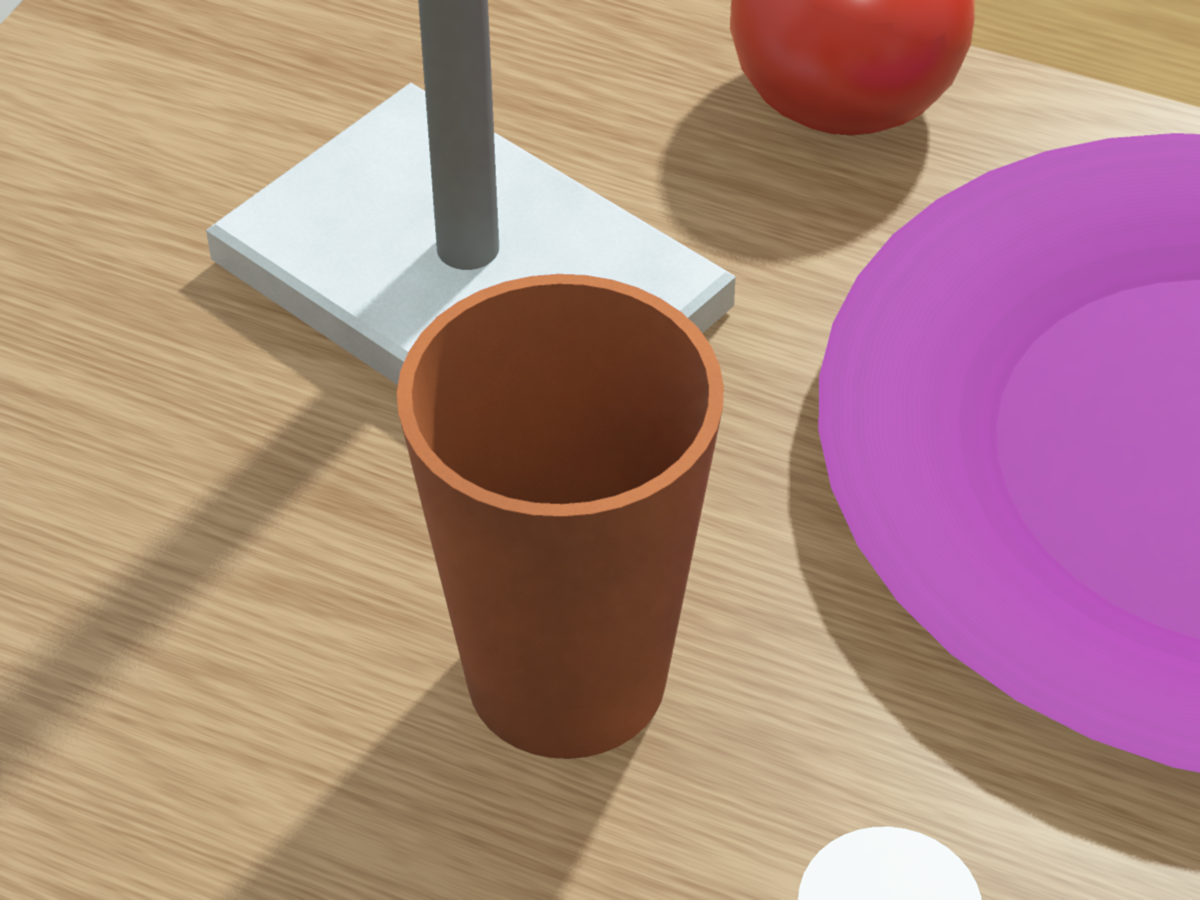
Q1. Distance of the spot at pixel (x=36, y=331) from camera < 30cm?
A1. Nope

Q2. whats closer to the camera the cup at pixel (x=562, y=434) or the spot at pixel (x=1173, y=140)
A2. cup at pixel (x=562, y=434)

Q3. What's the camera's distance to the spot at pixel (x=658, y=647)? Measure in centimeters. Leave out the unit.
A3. 54.0

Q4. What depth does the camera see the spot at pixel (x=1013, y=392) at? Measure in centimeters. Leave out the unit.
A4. 62.9

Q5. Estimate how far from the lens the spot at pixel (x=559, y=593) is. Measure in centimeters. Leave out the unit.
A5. 50.3

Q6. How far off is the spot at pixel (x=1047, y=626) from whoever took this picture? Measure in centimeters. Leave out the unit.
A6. 57.2

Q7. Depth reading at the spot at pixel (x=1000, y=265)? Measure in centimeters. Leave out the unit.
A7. 65.0

